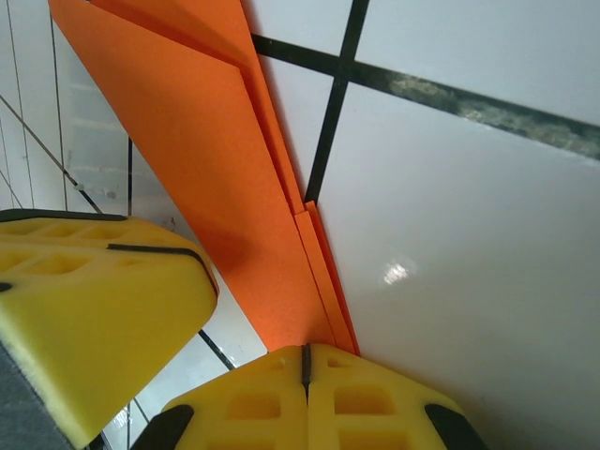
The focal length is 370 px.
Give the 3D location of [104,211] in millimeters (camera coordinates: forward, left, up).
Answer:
(191, 101, 9)

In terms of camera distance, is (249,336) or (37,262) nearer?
(37,262)

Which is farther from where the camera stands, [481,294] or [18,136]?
[18,136]

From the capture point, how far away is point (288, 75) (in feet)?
0.28

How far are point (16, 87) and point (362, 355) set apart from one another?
336mm

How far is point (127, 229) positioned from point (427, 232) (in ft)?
0.26

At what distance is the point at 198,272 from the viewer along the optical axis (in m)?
0.08

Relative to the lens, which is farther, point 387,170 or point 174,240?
point 174,240

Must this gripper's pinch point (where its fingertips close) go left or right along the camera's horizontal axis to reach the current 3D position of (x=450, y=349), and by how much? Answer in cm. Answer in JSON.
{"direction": "right", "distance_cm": 2.6}

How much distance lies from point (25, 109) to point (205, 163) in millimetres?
258

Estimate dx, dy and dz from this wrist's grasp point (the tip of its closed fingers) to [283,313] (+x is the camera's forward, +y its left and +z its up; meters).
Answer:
(0.004, 0.006, 0.012)

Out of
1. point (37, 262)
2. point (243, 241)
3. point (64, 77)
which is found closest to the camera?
point (37, 262)

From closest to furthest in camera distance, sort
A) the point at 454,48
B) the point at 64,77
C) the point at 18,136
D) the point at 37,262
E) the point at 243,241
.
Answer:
the point at 454,48
the point at 37,262
the point at 243,241
the point at 64,77
the point at 18,136

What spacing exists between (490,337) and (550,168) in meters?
0.03

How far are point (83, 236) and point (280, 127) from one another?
2.30 inches

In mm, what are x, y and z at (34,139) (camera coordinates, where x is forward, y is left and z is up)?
(272, 197, 67)

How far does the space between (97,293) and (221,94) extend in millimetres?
54

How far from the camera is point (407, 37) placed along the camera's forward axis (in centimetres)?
6.3

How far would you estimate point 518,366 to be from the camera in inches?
2.37

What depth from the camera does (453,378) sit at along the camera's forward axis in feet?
0.23

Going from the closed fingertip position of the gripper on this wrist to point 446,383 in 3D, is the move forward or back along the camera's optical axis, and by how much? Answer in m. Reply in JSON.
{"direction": "back", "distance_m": 0.023}

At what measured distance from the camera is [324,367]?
77 mm

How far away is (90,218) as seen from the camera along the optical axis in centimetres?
10.8

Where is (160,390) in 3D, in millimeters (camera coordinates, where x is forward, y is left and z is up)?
(182, 69, -80)

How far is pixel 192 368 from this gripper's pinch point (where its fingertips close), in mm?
77

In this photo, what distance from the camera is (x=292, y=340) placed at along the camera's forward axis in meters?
0.10

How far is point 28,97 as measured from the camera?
0.26m
